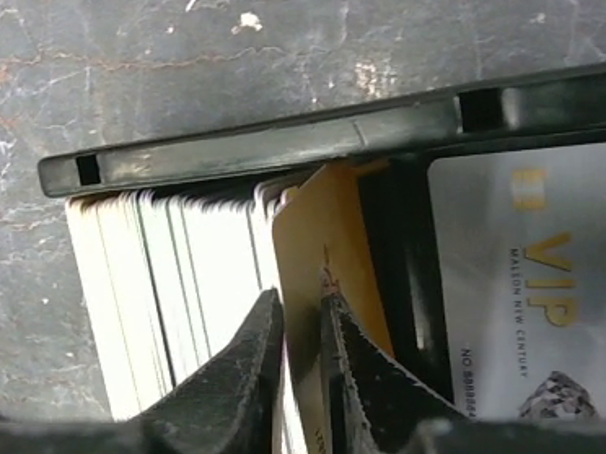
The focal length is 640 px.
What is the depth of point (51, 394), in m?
0.29
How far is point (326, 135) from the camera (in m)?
0.12
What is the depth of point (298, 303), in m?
0.15
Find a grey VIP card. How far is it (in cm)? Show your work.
Position in the image: (538, 227)
Opposite edges: (533, 150), (547, 377)
Size in pixels = √((547 − 533)² + (377 − 150)²) = 227 px
True size ≈ 6.7 cm
Depth = focal length × true size / size in pixels = 640 × 6.7 / 227 = 18.9 cm
